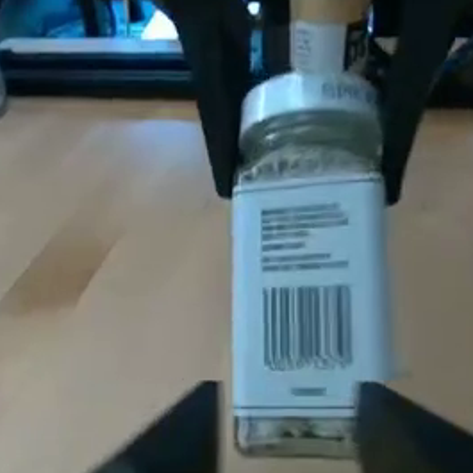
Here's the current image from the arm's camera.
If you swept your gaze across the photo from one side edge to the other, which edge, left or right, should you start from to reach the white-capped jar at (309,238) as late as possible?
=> Left.
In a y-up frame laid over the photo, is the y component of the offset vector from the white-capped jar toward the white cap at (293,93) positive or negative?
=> Positive.
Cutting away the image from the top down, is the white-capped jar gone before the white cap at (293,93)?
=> No.
